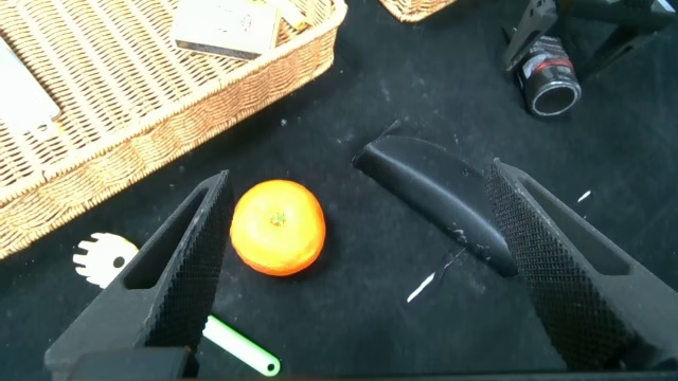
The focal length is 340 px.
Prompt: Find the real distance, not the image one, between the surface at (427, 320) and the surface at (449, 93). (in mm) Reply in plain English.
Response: Around 238 millimetres, point to point.

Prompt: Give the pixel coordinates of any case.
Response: (440, 201)

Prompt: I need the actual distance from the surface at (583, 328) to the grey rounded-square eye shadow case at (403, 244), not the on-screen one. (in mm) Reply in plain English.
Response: This image doesn't seem to have a grey rounded-square eye shadow case in it.

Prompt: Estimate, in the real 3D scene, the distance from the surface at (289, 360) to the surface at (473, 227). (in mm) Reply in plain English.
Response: Around 185 millimetres.

